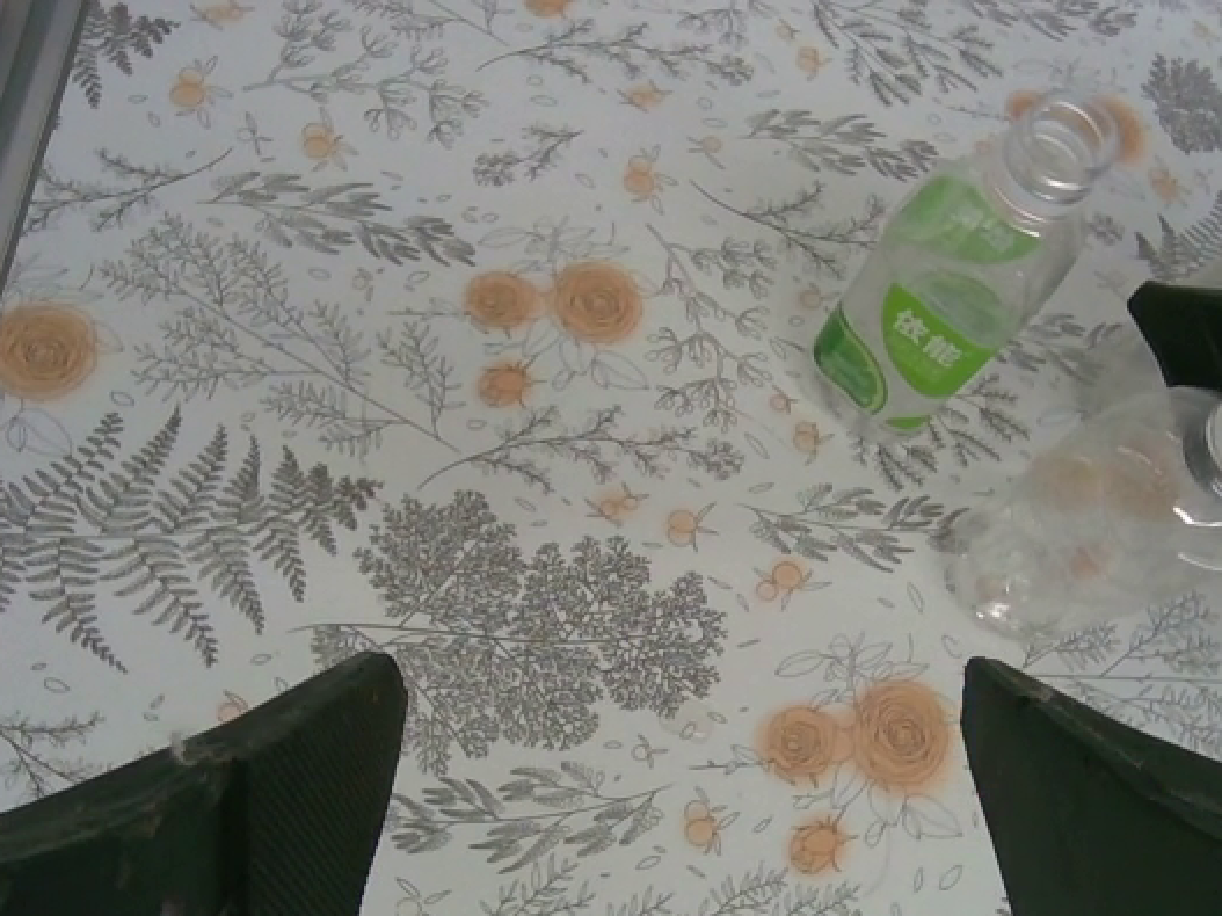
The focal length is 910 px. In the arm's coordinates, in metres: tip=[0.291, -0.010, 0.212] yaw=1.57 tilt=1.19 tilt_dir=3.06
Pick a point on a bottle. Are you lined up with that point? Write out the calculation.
Bottle: at (982, 244)
Going straight down, the gripper lands at: (587, 775)
Error right in the image ≈ 0.108 m
Error up in the image ≈ 0.150 m
Image right, in the arm's axes = (cos(yaw), sin(yaw)) = (cos(1.57), sin(1.57)) = (0.001, 1.000)
Image up, in the arm's axes = (-sin(yaw), cos(yaw)) = (-1.000, 0.001)
Move = error right × image right + error up × image up = 0.108 × (0.001, 1.000) + 0.150 × (-1.000, 0.001) = (-0.150, 0.108) m
Target = tip + move = (0.291, -0.010) + (-0.150, 0.108) = (0.141, 0.098) m
Length of the move = √((-0.150)² + 0.108²) = 0.185 m
Lined up (within 0.02 m)? 0.185 ≥ 0.02, so no
